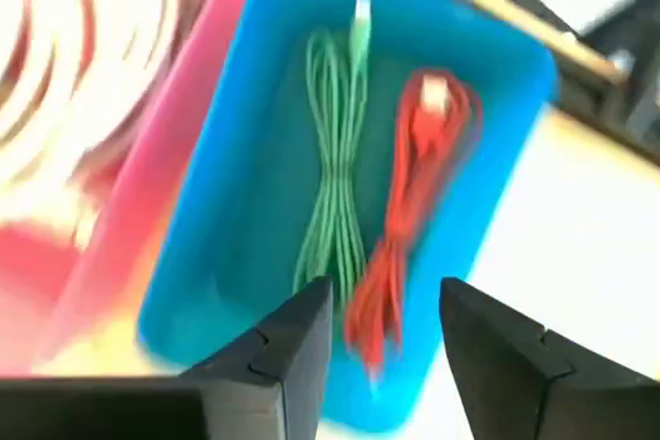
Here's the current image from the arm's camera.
Suppose the image is mirrored across its horizontal midline. Is the pink tray located at column 35, row 289 then right or left of centre? left
Suppose two grippers wait at opposite side edges of the image. Which one, right or left, has the shorter reach to the blue bin located at column 220, row 283? left
